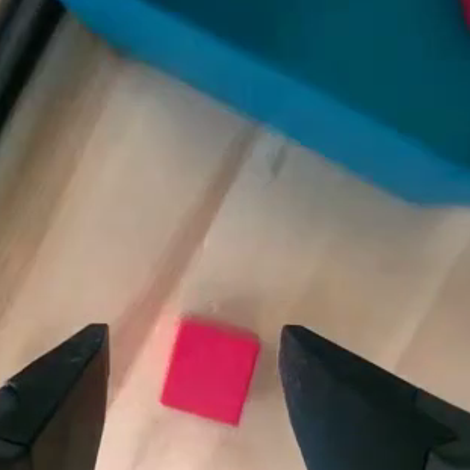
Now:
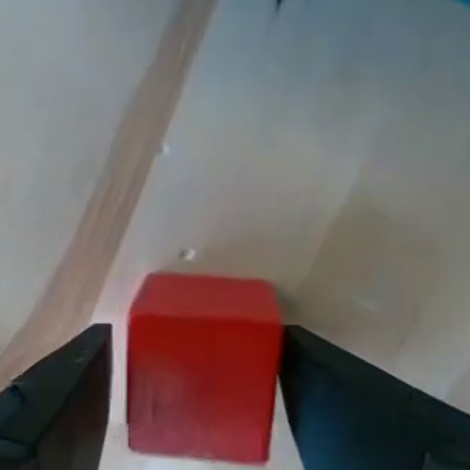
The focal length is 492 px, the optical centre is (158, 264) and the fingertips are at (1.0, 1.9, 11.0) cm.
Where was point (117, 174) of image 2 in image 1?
[175, 253]
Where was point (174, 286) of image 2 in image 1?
[204, 320]
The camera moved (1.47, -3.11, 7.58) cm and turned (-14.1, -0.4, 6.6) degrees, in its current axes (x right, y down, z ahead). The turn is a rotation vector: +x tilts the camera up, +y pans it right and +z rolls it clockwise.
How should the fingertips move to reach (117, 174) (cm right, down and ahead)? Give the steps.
Match in image 1: (175, 253)
Lens distortion: small
With the camera's turn undone = (175, 253) rotated by (14.1, 0.4, -6.6) degrees = (171, 127)
Shift in x = 171 − 117 = 54 px
Pixels from centre = 171 − 158 = 13 px
Depth = (focal length × move right − pixels from centre × move ahead) ÷ shift = (492 × 1.47 − 13 × 7.58) ÷ 54 = (723.24 − 98.54) ÷ 54 = 624.7 ÷ 54 = 11.6 cm
Right of the camera = (x − centre x) × depth ÷ focal length = (117 − 158) × 11.6 ÷ 492 = -1.0 cm
Down from the camera = (y − centre y) × depth ÷ focal length = (174 − 264) × 11.6 ÷ 492 = -2.1 cm
Offset = (right, down, depth) − fingertips = (-1.0, -2.1, 11.6) − (1.0, 1.9, 11.0) = (-2.0, -4.0, 0.6) cm
Between the fingers? no
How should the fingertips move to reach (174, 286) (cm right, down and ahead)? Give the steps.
Match in image 1: (204, 320)
Lens distortion: small
With the camera's turn undone = (204, 320) rotated by (14.1, 0.4, -6.6) degrees = (207, 193)
Shift in y = 193 − 286 = -93 px
Pixels from centre = 193 − 264 = -71 px
Depth = (focal length × move down − pixels from centre × move ahead) ÷ shift = (492 × (-3.11) − (-71) × 7.58) ÷ (-93) = (-1530.12 − (-538.18)) ÷ (-93) = -991.94 ÷ (-93) = 10.7 cm
Right of the camera = (x − centre x) × depth ÷ focal length = (174 − 158) × 10.7 ÷ 492 = 0.3 cm
Down from the camera = (y − centre y) × depth ÷ focal length = (286 − 264) × 10.7 ÷ 492 = 0.5 cm
Offset = (right, down, depth) − fingertips = (0.3, 0.5, 10.7) − (1.0, 1.9, 11.0) = (-0.7, -1.4, -0.3) cm
Between the fingers? maybe
